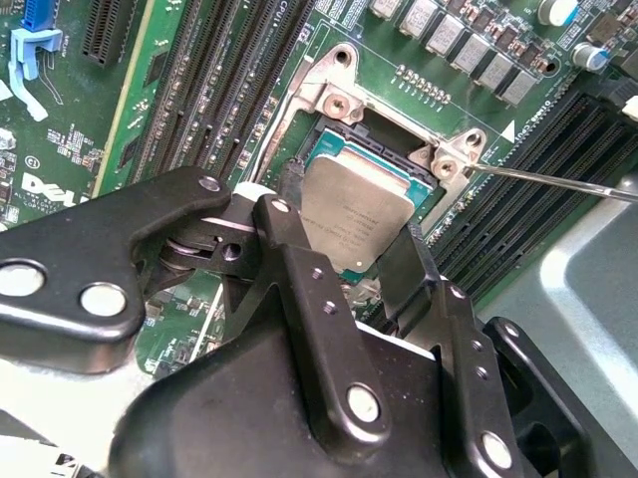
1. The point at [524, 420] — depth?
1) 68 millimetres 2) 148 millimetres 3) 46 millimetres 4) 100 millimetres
4
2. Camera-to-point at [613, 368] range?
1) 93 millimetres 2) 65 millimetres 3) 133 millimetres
3
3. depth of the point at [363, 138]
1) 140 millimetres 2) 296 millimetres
1
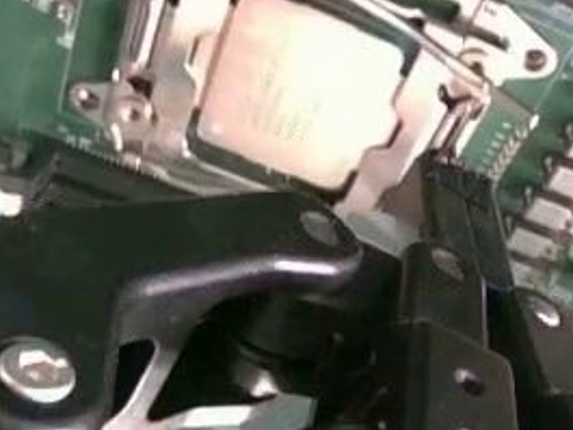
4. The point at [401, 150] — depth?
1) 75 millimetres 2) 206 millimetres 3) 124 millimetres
2
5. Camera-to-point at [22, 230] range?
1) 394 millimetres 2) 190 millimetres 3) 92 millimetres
3
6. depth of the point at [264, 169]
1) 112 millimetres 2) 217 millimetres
2
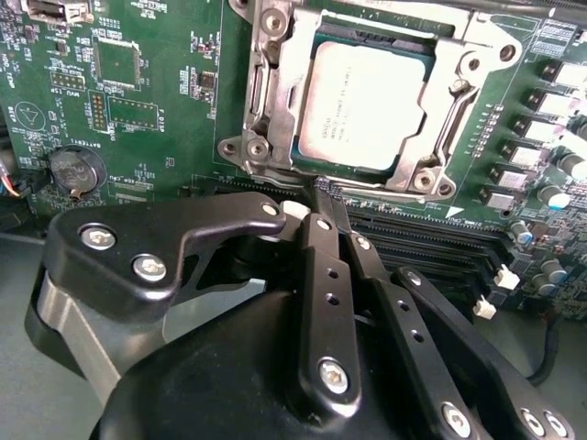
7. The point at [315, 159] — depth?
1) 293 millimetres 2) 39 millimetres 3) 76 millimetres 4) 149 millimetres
4
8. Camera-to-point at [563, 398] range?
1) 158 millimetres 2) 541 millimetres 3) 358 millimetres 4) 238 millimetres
1
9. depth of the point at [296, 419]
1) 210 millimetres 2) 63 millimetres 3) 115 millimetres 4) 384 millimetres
2
